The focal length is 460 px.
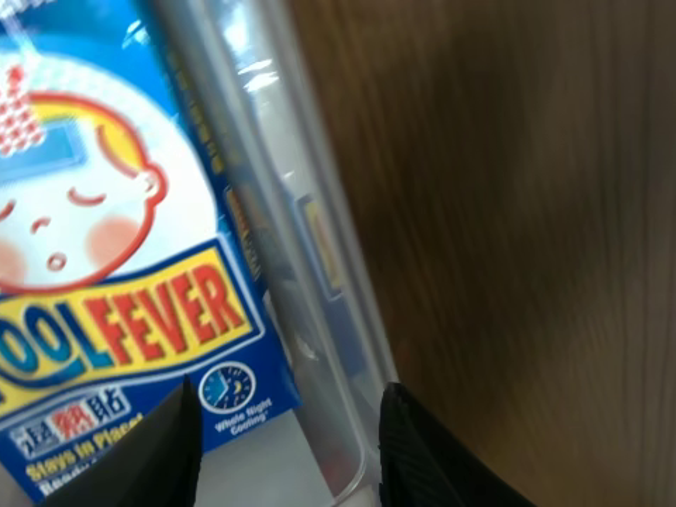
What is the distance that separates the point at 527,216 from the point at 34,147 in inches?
8.49

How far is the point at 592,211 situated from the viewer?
0.840 ft

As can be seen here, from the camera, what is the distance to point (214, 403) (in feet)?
0.545

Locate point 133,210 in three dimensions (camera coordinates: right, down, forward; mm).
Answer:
(-62, -13, 132)

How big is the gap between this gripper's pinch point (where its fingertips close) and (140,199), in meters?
0.080

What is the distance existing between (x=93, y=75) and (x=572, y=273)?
253 millimetres

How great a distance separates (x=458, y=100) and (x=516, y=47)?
0.112 ft

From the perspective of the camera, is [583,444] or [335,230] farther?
[583,444]

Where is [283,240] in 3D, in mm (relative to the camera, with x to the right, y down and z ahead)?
(-23, -6, 189)

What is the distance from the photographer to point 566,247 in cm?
25.8

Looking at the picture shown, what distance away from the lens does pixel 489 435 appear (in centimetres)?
28.8

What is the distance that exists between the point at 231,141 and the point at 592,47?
0.171 metres

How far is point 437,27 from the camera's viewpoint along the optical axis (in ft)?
0.611

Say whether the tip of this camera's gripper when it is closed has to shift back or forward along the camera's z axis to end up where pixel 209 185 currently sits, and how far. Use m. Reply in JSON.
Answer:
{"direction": "forward", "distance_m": 0.045}

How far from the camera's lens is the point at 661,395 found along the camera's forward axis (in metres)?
0.343

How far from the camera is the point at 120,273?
0.137 metres

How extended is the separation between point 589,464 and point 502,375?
132 mm

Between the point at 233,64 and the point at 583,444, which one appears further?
the point at 583,444

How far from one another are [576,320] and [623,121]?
0.112m

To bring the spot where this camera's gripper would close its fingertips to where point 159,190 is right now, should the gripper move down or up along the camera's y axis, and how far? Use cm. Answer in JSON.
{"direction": "up", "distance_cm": 5.4}

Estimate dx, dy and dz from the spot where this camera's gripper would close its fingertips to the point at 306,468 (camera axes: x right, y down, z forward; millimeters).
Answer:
(-7, 77, 142)

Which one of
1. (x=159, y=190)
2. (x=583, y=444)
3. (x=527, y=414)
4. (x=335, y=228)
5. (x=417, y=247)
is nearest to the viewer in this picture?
(x=159, y=190)

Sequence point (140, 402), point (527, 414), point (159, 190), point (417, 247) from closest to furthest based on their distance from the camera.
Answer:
point (159, 190) < point (140, 402) < point (417, 247) < point (527, 414)

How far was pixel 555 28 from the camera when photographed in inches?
8.20

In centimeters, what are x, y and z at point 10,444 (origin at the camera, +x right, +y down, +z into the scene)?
(-11.0, 6.5, 14.2)

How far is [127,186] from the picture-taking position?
13.0 cm

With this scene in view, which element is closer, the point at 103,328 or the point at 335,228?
the point at 103,328
